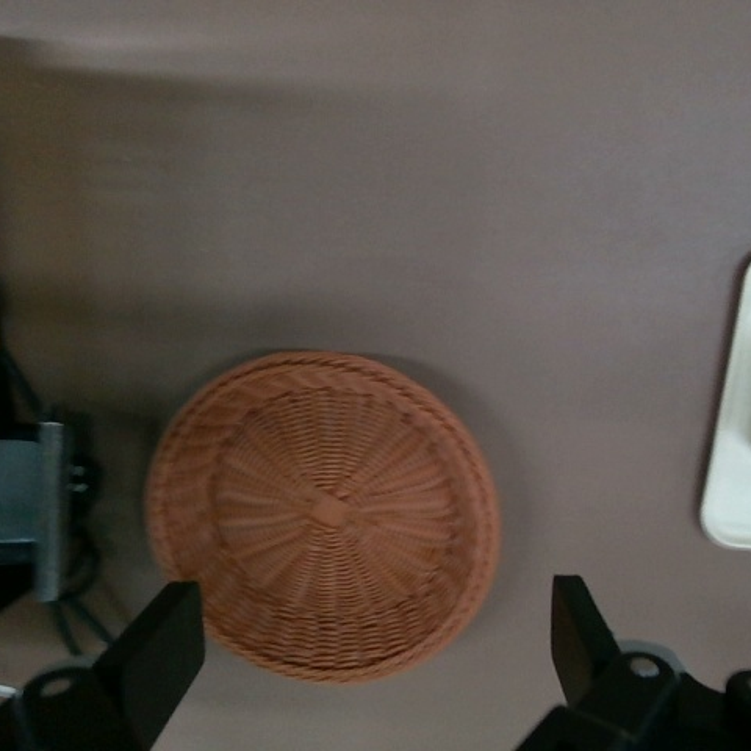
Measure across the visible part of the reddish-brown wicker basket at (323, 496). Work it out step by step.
True size ≈ 29.2 cm
Edges: (226, 374), (428, 658)
Apparent size = √((428 − 226)² + (658 − 374)²) = 349 px
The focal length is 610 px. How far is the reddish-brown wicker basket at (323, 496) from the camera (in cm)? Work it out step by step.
Depth = focal length × true size / apparent size = 610 × 29.2 / 349 = 51.0 cm
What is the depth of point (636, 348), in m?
0.51
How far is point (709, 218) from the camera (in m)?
0.49
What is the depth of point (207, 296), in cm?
51.6
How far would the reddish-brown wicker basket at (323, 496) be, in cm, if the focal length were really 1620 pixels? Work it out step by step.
Depth = focal length × true size / apparent size = 1620 × 29.2 / 349 = 135.5 cm
